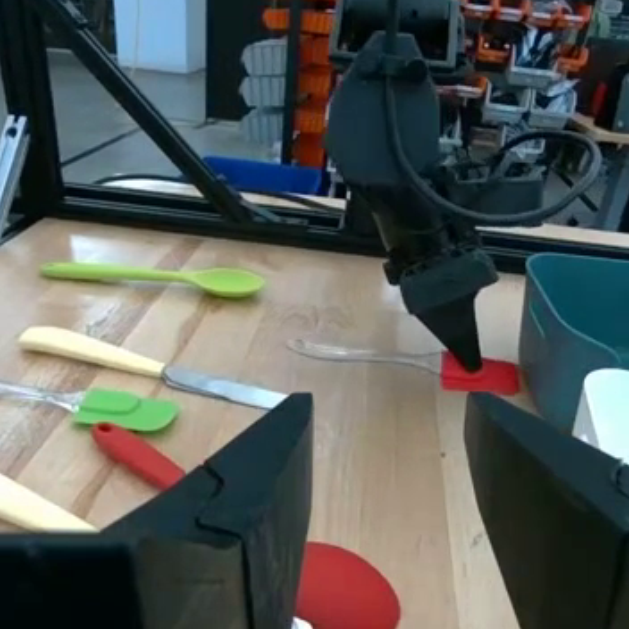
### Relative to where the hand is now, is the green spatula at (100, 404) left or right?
Left

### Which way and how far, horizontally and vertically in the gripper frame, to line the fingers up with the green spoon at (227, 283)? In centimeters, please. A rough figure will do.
Left: 10 cm; down: 10 cm

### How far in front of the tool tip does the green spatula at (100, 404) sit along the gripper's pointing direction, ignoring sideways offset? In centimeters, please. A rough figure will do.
22 cm

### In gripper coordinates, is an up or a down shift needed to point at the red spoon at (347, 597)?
Down

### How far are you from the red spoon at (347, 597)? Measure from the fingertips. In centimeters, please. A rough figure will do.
19 cm

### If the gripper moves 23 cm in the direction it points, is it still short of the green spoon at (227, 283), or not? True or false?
True

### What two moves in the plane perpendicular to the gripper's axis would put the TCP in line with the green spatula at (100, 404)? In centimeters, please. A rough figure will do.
Left: 16 cm; down: 13 cm

